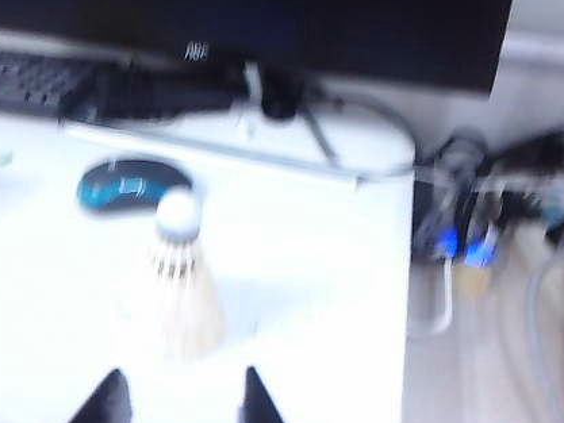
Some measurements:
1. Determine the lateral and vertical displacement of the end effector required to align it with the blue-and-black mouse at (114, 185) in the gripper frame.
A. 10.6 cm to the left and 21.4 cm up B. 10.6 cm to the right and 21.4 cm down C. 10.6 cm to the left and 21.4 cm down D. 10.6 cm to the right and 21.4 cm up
C. 10.6 cm to the left and 21.4 cm down
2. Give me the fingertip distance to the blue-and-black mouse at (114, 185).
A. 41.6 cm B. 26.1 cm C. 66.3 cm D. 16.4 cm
A. 41.6 cm
